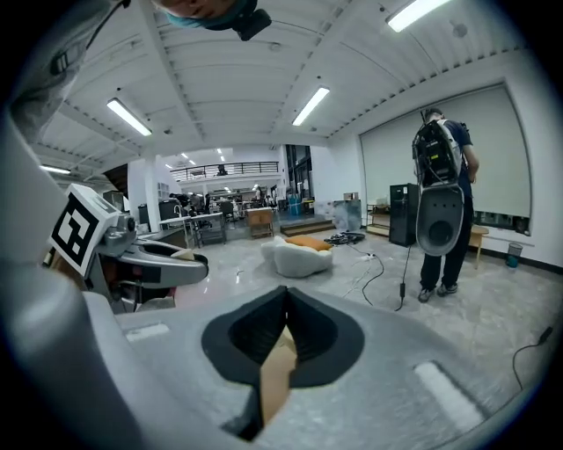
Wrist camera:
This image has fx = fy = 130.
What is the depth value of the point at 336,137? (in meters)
It's about 3.712 meters away.

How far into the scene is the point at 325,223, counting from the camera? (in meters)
Depth: 4.020 meters.

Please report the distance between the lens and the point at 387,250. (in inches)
I'd estimate 73.2 inches.

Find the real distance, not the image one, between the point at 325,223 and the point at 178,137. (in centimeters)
It comes to 493.3 centimeters.

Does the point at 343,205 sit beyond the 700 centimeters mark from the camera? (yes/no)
No.

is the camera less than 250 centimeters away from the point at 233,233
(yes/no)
No.

